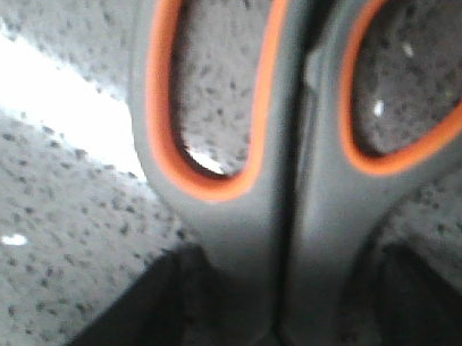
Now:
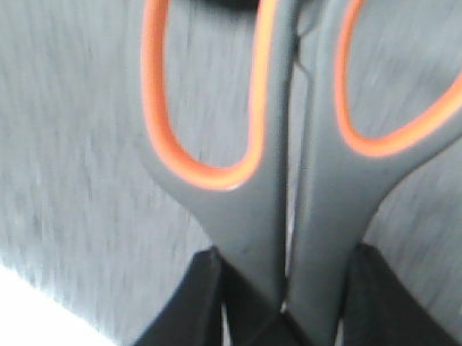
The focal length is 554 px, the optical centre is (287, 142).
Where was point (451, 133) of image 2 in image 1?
moved
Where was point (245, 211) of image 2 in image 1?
moved
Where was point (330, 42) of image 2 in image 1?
moved
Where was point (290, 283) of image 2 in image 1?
moved
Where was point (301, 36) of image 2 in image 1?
moved
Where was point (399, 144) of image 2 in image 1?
moved
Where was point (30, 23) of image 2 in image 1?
out of view
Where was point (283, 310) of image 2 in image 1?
moved
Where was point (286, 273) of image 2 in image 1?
moved
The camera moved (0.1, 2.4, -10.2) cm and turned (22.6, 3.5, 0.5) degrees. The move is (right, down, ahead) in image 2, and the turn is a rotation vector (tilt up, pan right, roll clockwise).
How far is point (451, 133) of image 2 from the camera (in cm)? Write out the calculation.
In image 1: it moved, so can't triangulate
Depth ≈ 9.9 cm
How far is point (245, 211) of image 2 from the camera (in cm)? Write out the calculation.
In image 1: it moved, so can't triangulate
Depth ≈ 10.2 cm
